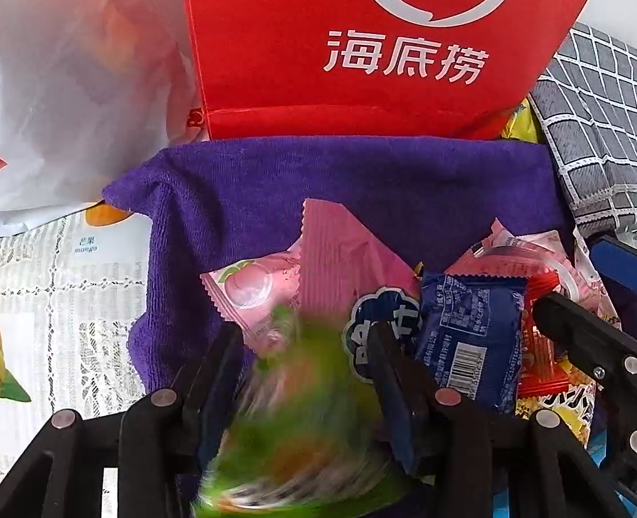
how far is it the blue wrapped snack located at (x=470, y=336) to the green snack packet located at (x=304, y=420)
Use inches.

2.5 in

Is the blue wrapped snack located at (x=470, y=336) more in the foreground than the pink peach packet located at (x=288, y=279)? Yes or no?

Yes

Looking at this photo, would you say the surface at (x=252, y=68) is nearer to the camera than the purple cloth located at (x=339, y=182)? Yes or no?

Yes

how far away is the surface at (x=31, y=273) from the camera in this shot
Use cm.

17.1 cm

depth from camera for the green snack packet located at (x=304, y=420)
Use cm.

10.8 cm

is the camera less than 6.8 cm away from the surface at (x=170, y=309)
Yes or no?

No

